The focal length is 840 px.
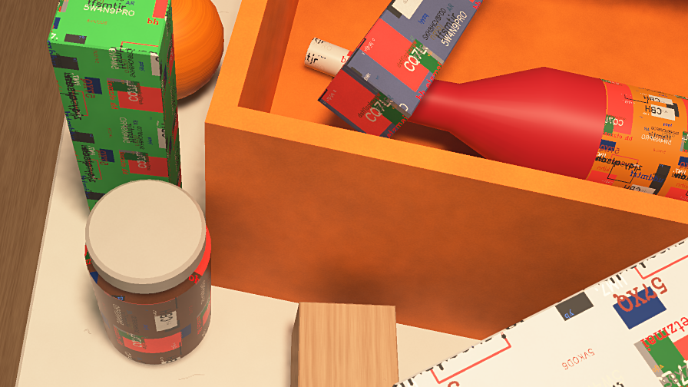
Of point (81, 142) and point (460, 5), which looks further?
point (460, 5)

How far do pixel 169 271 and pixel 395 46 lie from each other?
0.177m

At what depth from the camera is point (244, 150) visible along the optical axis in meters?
0.374

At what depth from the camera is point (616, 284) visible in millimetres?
300

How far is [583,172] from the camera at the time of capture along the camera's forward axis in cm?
52.2

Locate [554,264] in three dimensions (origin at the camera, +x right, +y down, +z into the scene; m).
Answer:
(0.105, 0.035, 0.417)

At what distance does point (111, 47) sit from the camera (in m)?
0.362

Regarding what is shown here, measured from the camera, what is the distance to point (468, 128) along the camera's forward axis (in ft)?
1.744

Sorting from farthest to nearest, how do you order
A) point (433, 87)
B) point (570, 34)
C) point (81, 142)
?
point (570, 34) > point (433, 87) > point (81, 142)

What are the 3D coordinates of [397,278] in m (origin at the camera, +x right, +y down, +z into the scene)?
(0.029, 0.046, 0.457)

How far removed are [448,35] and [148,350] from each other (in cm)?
24.4

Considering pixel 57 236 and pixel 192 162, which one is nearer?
pixel 57 236

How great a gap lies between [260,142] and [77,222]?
7.84 inches

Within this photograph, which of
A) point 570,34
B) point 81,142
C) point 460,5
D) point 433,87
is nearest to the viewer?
point 81,142

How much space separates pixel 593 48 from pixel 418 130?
0.547 feet

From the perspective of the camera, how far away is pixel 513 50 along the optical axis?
0.630m

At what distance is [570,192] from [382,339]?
136mm

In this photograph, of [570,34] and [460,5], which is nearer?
[460,5]

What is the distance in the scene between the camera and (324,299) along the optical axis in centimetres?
49.6

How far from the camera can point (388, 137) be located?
18.32 inches

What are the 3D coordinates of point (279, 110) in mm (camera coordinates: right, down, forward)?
(-44, -56, 573)

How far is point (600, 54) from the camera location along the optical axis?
2.101 ft

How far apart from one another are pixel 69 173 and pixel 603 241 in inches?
12.89
